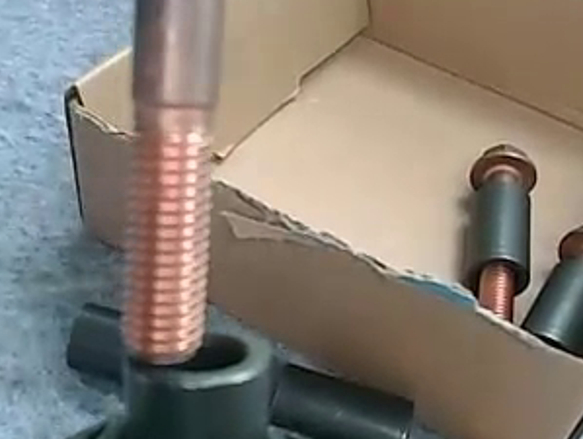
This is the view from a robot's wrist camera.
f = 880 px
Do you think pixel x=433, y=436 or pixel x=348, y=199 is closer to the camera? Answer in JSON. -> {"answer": "pixel x=433, y=436"}
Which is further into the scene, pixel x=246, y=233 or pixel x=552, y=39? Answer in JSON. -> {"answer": "pixel x=552, y=39"}
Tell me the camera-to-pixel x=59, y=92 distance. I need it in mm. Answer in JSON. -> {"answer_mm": 320}
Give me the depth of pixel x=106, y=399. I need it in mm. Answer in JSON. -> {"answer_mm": 228}
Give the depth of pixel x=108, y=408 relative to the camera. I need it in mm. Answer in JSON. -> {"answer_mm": 226}
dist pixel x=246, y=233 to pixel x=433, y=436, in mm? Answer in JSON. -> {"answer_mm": 74}
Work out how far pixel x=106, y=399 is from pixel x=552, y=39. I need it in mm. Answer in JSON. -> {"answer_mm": 201}
